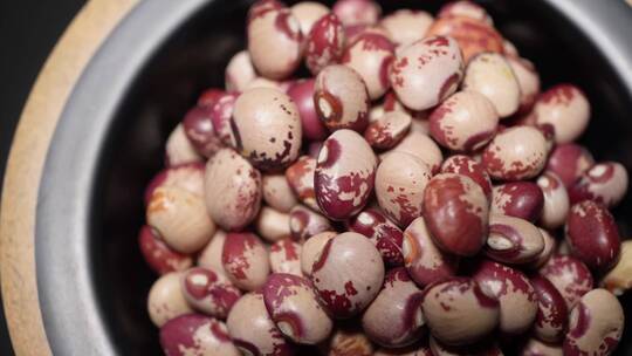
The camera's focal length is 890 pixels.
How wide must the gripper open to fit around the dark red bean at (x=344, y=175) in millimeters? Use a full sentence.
The breadth of the dark red bean at (x=344, y=175) is about 9 mm.
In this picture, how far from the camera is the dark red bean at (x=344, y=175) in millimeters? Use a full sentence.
The dark red bean at (x=344, y=175) appears at a camera distance of 132 mm.
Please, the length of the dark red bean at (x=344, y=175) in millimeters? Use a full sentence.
The true length of the dark red bean at (x=344, y=175), not its pixel size, is 14 mm.
